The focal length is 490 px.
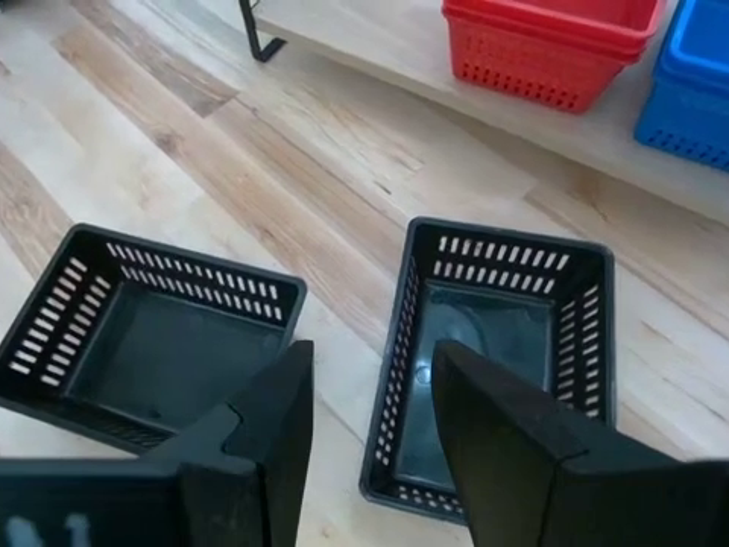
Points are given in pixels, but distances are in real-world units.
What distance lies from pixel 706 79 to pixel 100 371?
38.0 cm

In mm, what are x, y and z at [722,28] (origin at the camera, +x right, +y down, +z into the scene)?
(233, -161, 337)

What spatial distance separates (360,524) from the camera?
26.7cm

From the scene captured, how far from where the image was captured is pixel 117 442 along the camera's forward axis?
0.238m

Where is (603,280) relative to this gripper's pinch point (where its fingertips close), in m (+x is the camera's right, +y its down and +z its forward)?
(0.125, -0.015, 0.166)

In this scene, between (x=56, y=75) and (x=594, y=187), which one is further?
(x=56, y=75)

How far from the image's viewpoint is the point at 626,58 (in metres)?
0.269

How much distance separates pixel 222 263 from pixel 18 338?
12.1 centimetres

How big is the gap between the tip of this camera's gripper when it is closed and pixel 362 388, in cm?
19.8

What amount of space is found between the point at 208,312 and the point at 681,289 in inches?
12.02

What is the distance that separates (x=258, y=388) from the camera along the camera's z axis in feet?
0.257

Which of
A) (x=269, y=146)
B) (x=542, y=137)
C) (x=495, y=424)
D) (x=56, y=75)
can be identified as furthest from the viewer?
(x=56, y=75)

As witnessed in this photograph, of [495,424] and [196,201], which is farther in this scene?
[196,201]

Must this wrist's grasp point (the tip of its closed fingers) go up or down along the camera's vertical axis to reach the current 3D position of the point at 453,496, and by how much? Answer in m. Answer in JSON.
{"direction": "down", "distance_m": 0.102}

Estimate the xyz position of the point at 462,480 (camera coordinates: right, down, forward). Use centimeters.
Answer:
(1.7, 3.7, 8.9)

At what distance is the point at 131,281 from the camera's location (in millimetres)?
328

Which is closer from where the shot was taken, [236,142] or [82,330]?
[82,330]

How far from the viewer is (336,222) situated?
35.5cm

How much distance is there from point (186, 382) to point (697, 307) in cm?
32.3

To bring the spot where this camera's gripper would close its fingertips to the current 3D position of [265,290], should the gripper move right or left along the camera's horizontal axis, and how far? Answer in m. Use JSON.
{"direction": "left", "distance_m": 0.062}

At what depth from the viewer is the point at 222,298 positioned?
1.017 feet

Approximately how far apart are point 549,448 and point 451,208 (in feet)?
1.000

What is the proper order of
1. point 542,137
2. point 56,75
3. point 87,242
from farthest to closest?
point 56,75 > point 542,137 > point 87,242

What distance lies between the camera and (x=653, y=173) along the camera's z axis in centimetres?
31.5

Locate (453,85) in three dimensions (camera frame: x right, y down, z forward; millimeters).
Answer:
(61, -131, 350)

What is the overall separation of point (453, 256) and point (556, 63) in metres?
0.127

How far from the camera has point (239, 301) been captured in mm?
308
